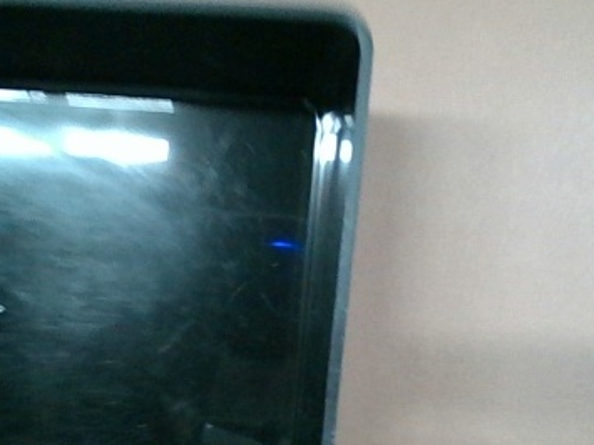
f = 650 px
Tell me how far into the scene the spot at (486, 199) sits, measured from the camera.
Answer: 318 mm
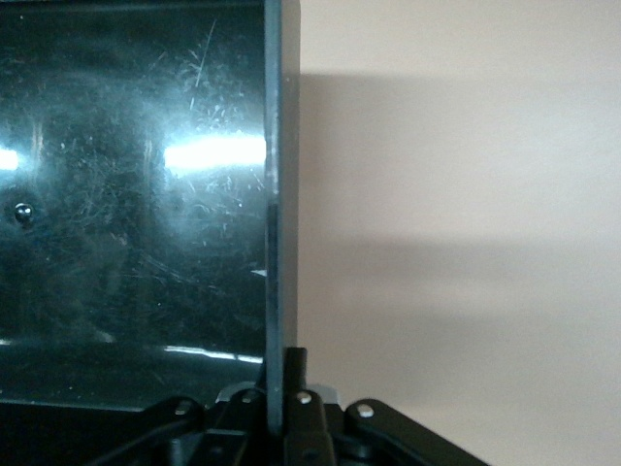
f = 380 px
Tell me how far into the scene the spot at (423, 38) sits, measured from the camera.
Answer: 284 mm
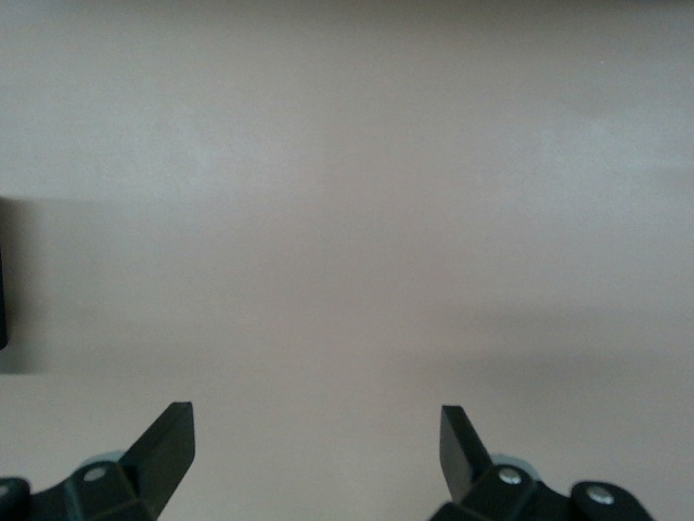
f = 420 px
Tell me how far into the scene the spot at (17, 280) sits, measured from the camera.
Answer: 599 mm
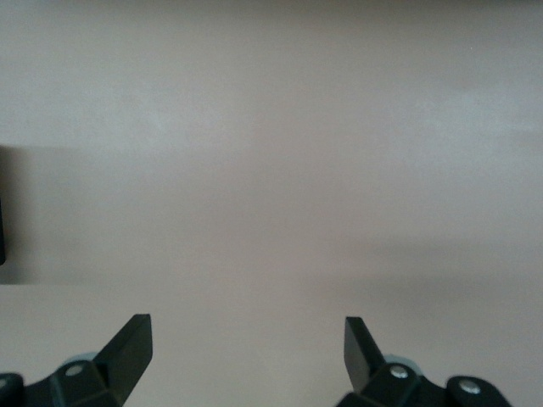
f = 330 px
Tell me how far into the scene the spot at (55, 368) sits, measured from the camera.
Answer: 631 mm
